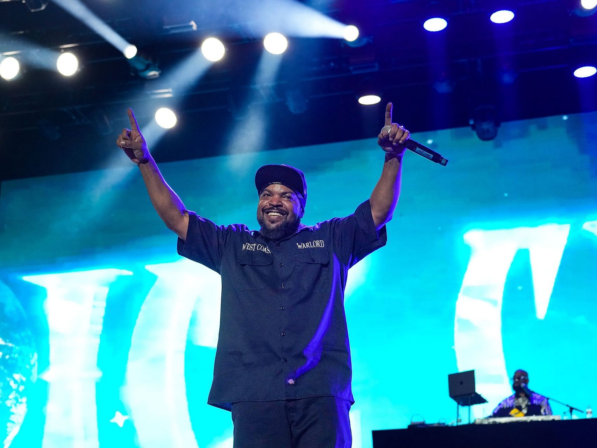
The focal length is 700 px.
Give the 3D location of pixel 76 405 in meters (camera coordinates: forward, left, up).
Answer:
(5.71, 1.82, -1.48)

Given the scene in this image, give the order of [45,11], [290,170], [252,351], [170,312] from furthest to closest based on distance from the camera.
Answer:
[170,312] > [45,11] > [290,170] > [252,351]

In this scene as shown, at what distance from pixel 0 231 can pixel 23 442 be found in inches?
74.6

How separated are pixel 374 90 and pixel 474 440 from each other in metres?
2.96

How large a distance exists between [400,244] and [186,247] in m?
3.59

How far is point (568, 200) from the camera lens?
559cm

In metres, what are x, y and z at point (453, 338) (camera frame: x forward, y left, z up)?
(5.39, -1.19, -0.88)

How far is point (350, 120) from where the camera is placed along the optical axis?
6021 mm

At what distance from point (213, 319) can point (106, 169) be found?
5.87ft

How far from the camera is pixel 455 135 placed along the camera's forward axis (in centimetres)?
591

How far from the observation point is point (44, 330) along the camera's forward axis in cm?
596

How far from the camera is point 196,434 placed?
547 centimetres

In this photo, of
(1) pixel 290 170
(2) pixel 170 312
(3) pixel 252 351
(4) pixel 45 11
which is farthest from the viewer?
(2) pixel 170 312

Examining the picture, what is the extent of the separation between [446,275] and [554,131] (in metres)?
1.53

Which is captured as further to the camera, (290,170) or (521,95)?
(521,95)

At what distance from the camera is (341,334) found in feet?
7.00

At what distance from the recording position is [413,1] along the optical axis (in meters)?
4.84

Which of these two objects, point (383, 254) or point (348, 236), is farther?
point (383, 254)

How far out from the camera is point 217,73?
18.1 ft

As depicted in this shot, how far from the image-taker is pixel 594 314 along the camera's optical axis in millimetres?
5273

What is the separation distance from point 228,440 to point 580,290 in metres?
2.94

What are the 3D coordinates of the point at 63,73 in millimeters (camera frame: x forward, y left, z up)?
(5166, 1745, 1114)

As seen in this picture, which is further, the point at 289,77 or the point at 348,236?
the point at 289,77
